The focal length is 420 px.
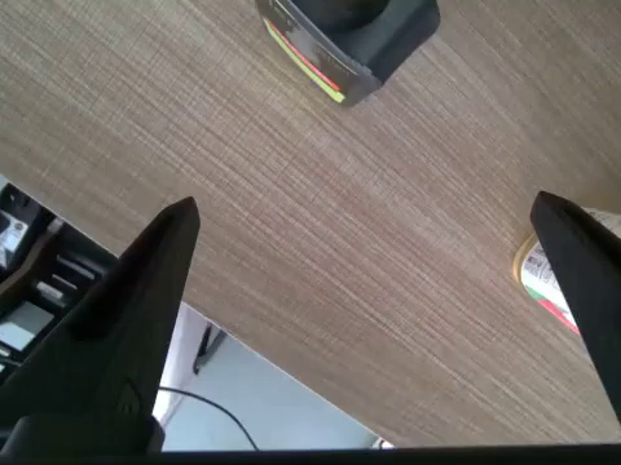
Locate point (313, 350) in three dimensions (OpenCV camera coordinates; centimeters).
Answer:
(0.2, 7.3, 25.8)

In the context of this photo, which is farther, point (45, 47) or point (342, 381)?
point (342, 381)

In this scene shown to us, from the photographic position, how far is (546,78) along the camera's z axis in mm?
229

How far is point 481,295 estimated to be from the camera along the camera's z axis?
0.255 meters

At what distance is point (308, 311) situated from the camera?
0.252 m

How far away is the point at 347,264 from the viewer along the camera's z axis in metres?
0.247

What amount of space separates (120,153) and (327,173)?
0.112 meters

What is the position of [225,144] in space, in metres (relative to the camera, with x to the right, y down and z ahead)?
(-0.046, -0.048, 0.230)

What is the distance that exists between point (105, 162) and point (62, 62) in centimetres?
5.3

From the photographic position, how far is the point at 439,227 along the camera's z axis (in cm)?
24.4

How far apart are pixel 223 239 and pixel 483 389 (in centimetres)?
19.3

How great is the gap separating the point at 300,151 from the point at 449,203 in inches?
3.59

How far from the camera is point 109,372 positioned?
2.75 inches

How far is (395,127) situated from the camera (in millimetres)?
231

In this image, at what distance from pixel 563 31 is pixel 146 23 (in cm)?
22.4

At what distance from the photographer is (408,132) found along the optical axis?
232 mm

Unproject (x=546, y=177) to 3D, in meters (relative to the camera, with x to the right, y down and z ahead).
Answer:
(0.139, -0.033, 0.241)

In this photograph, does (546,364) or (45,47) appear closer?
(45,47)

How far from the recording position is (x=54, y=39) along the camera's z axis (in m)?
0.217

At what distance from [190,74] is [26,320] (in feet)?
2.226
